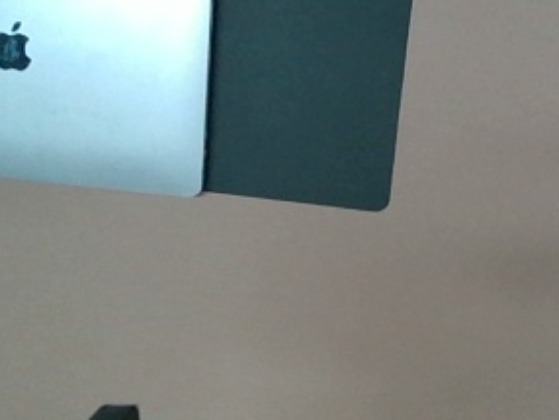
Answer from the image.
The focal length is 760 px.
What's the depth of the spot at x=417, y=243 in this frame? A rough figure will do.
about 60 cm
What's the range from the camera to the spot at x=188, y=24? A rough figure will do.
about 58 cm
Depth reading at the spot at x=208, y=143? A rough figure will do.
about 61 cm
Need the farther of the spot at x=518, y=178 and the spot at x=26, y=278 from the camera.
the spot at x=26, y=278
